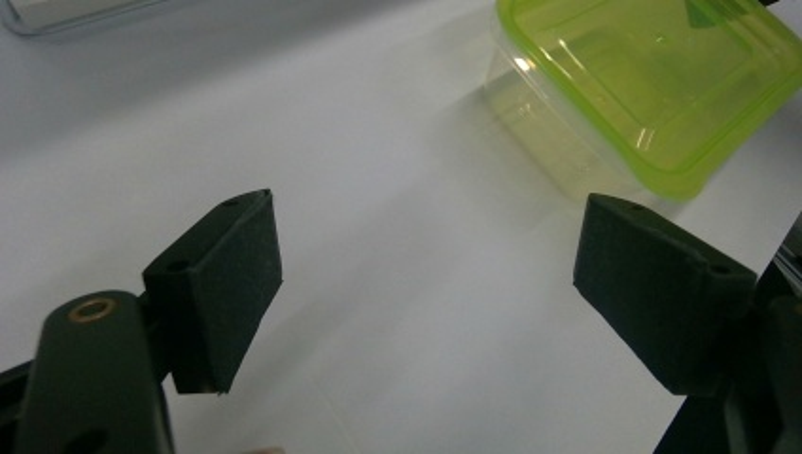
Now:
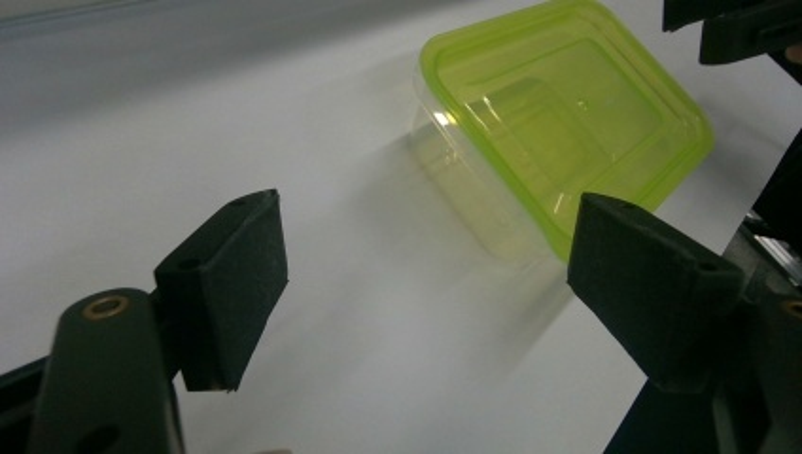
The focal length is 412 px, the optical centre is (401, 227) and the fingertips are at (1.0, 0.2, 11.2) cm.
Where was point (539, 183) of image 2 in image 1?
[622, 120]
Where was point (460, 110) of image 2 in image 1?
[540, 55]
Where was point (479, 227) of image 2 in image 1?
[556, 174]
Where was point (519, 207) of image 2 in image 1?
[604, 143]
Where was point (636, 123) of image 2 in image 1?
[720, 56]
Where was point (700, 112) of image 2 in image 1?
[793, 37]
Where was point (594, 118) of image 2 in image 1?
[674, 54]
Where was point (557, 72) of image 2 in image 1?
[631, 12]
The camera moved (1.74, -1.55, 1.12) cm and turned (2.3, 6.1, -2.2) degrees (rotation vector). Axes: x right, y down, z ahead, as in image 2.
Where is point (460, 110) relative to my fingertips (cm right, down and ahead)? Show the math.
In image 1: (540, 55)
Lens distortion: small
Corrected for the turn = (540, 55) rotated by (-2.3, -6.1, 2.2) degrees = (497, 83)
Shift in x = 497 - 460 = 37 px
Pixels from centre = 497 - 401 = 96 px
Depth = (focal length * move right - pixels from centre * move ahead) / shift = (412 * 1.74 - 96 * 1.12) / 37 = (716.88 - 107.52) / 37 = 609.36 / 37 = 16.5 cm
Right of the camera = (x - centre x) * depth / focal length = (460 - 401) * 16.5 / 412 = 2.4 cm
Down from the camera = (y - centre y) * depth / focal length = (110 - 227) * 16.5 / 412 = -4.7 cm
Offset = (right, down, depth) - fingertips = (2.4, -4.7, 16.5) - (1.0, 0.2, 11.2) = (1.4, -4.9, 5.3) cm
Would the fingertips close on that exact spot? no
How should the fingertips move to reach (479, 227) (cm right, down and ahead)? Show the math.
In image 1: (556, 174)
Lens distortion: small
Corrected for the turn = (556, 174) rotated by (-2.3, -6.1, 2.2) degrees = (509, 197)
Shift in x = 509 - 479 = 30 px
Pixels from centre = 509 - 401 = 108 px
Depth = (focal length * move right - pixels from centre * move ahead) / shift = (412 * 1.74 - 108 * 1.12) / 30 = (716.88 - 120.96) / 30 = 595.92 / 30 = 19.9 cm
Right of the camera = (x - centre x) * depth / focal length = (479 - 401) * 19.9 / 412 = 3.8 cm
Down from the camera = (y - centre y) * depth / focal length = (227 - 227) * 19.9 / 412 = 0.0 cm
Offset = (right, down, depth) - fingertips = (3.8, 0.0, 19.9) - (1.0, 0.2, 11.2) = (2.8, -0.2, 8.7) cm
Would the fingertips close on that exact spot? no
